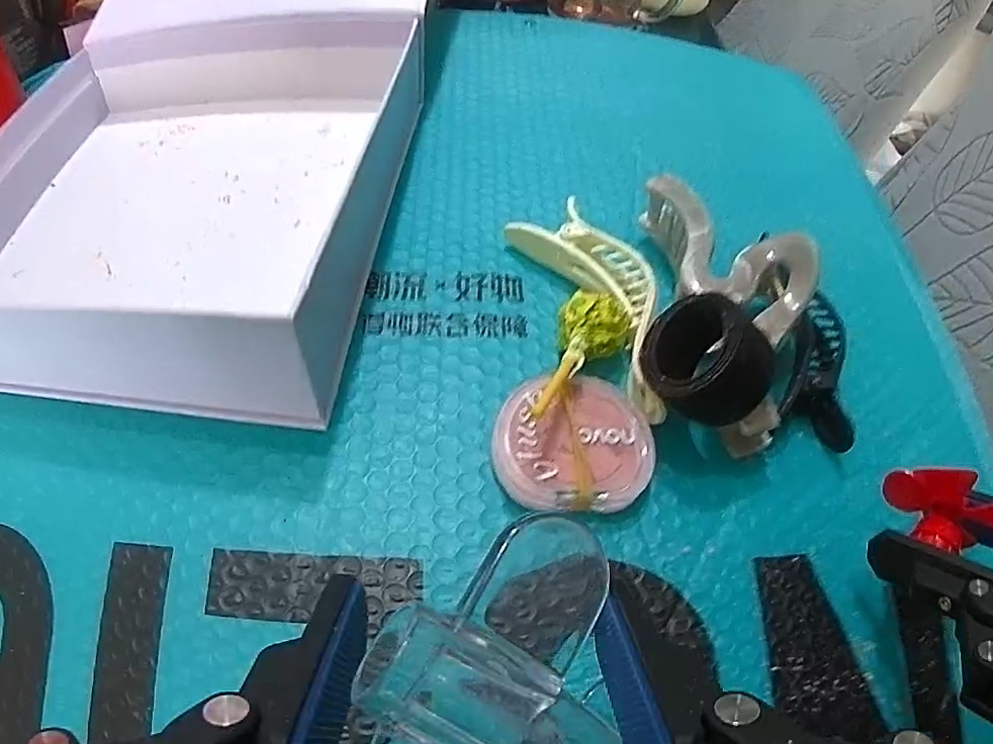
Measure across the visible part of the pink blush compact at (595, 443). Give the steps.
Actual size ≈ 5.6 cm
Opposite edges: (491, 440), (653, 446)
Size in pixels = √((653 − 491)² + (446 − 440)²) = 162 px
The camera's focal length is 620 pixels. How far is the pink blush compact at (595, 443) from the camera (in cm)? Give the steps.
Depth = focal length × actual size / size in pixels = 620 × 5.6 / 162 = 21.4 cm
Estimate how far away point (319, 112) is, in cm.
31.3
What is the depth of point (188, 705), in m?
0.164
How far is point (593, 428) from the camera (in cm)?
20.7
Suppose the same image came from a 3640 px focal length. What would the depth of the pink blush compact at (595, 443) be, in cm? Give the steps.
Depth = focal length × actual size / size in pixels = 3640 × 5.6 / 162 = 125.8 cm
